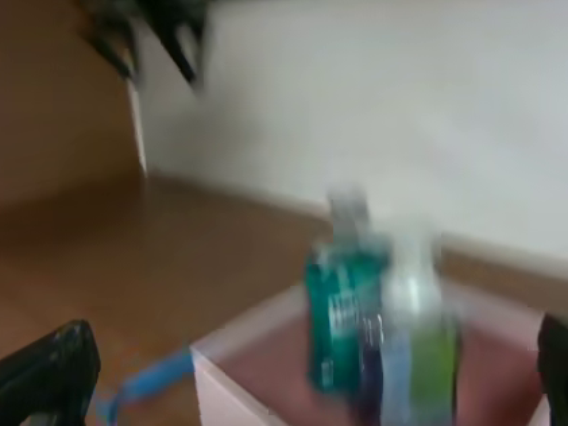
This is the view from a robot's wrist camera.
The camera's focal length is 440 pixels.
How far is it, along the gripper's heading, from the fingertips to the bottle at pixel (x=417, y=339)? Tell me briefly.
0.159 meters more.

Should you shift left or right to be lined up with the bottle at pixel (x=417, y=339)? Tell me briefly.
Right, as far as I can tell.

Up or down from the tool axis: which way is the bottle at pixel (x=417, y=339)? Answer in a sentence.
It's down in the gripper's frame.

